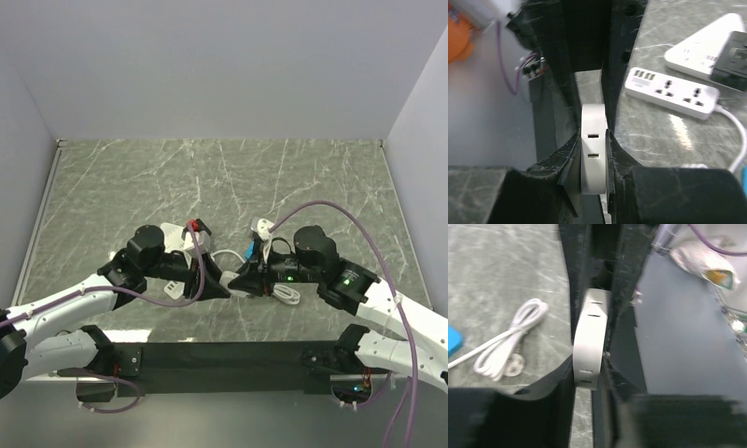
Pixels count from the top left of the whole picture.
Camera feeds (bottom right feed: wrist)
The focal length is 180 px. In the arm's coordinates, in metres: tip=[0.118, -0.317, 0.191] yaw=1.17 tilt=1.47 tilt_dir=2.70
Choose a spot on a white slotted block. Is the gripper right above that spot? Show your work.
White slotted block: at (590, 345)
Going straight down, the gripper lands at: (589, 358)
Offset right in the image ≈ -0.015 m
Offset up in the image ≈ -0.017 m (measured parallel to the ground, though from here the point appears above the landing spot)
Image right, in the arm's axes = (cos(yaw), sin(yaw)) = (cos(1.17), sin(1.17)) = (0.390, 0.921)
Image up, in the arm's axes = (-sin(yaw), cos(yaw)) = (-0.921, 0.390)
Move = offset right × image right + offset up × image up = -0.015 × (0.390, 0.921) + (-0.017) × (-0.921, 0.390) = (0.010, -0.020) m
Target = tip + move = (0.118, -0.317) + (0.010, -0.020) = (0.128, -0.337) m
Distance to move = √(0.010² + (-0.020)²) = 0.022 m
Lined up (within 0.02 m)? 0.022 ≥ 0.02, so no
